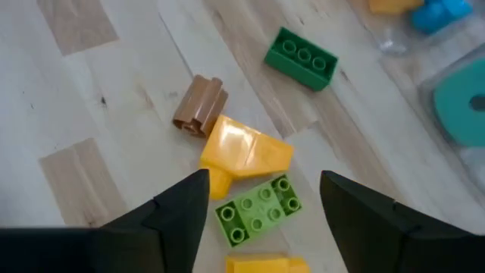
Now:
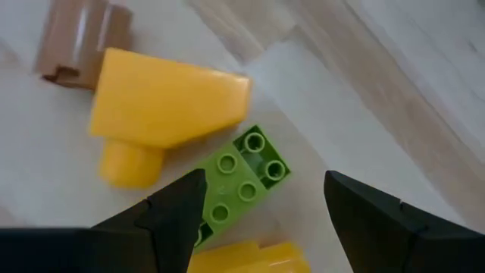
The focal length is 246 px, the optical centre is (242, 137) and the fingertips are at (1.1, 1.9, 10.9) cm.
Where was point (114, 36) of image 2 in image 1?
[218, 107]
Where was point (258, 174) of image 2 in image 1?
[282, 205]
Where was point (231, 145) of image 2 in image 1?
[269, 183]
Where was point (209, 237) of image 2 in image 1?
[246, 240]
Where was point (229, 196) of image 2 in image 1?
[264, 214]
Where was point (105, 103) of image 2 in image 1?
[213, 143]
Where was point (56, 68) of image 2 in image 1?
[191, 120]
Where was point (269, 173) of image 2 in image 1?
[289, 205]
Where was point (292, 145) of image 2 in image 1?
[304, 191]
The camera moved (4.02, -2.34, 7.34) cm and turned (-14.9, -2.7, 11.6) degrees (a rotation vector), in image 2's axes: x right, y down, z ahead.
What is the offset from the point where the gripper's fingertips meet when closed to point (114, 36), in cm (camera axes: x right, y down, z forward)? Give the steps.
Match in image 1: (218, 107)
Lens distortion: small
Without the rotation = (218, 107) rotated by (14.9, 2.7, -11.6) degrees = (216, 44)
Shift in x = 216 − 114 = 102 px
Pixels from centre = 216 − 242 = -26 px
Depth = (focal length × move right − pixels from centre × move ahead) ÷ shift = (246 × 4.02 − (-26) × 7.34) ÷ 102 = (988.92 − (-190.84)) ÷ 102 = 1179.76 ÷ 102 = 11.6 cm
Right of the camera = (x − centre x) × depth ÷ focal length = (114 − 242) × 11.6 ÷ 246 = -6.0 cm
Down from the camera = (y − centre y) × depth ÷ focal length = (36 − 137) × 11.6 ÷ 246 = -4.8 cm
Offset = (right, down, depth) − fingertips = (-6.0, -4.8, 11.6) − (1.1, 1.9, 10.9) = (-7.1, -6.7, 0.7) cm
Would closing now pinch that exact spot? no
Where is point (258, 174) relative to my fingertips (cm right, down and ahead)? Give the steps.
Match in image 1: (282, 205)
Lens distortion: small
Without the rotation = (282, 205) rotated by (14.9, 2.7, -11.6) degrees = (299, 130)
Shift in y = 130 − 174 = -44 px
Pixels from centre = 130 − 137 = -7 px
Depth = (focal length × move down − pixels from centre × move ahead) ÷ shift = (246 × (-2.34) − (-7) × 7.34) ÷ (-44) = (-575.64 − (-51.38)) ÷ (-44) = -524.26 ÷ (-44) = 11.9 cm
Right of the camera = (x − centre x) × depth ÷ focal length = (258 − 242) × 11.9 ÷ 246 = 0.8 cm
Down from the camera = (y − centre y) × depth ÷ focal length = (174 − 137) × 11.9 ÷ 246 = 1.8 cm
Offset = (right, down, depth) − fingertips = (0.8, 1.8, 11.9) − (1.1, 1.9, 10.9) = (-0.3, -0.1, 1.0) cm
Would closing now pinch that exact spot? maybe
